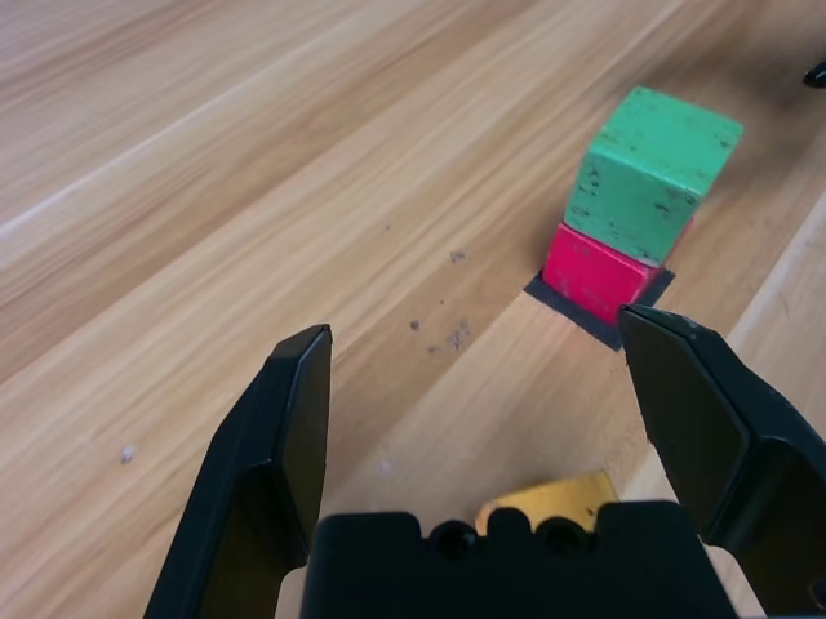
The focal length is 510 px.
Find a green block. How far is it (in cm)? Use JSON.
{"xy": [652, 164], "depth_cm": 16.1}
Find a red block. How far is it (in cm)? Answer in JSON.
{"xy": [603, 280], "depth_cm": 20.5}
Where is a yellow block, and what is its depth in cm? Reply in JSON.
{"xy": [577, 497], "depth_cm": 14.8}
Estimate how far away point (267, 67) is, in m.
0.329
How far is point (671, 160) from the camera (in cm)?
16.2
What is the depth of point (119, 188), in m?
0.274
